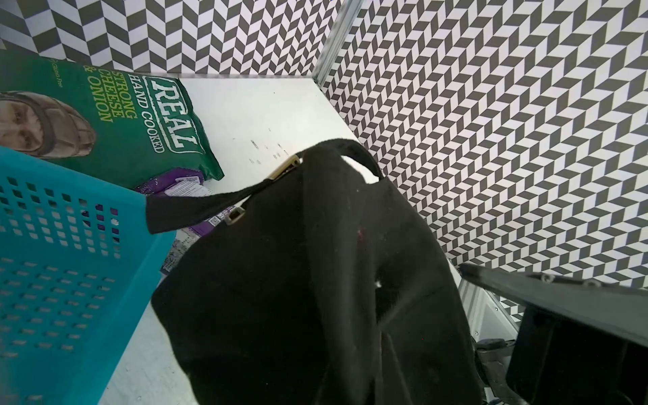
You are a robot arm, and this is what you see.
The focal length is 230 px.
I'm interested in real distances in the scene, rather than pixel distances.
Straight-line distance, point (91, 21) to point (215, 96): 17.9 cm.
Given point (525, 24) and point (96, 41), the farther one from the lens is point (525, 24).
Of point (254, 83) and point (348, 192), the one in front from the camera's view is point (348, 192).
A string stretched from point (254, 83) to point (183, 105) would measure 21.8 cm.
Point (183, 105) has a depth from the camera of 38.9 cm.
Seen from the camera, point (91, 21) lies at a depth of 31.2 cm.
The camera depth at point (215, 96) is 47.1 cm.
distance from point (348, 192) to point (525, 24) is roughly 59.2 cm
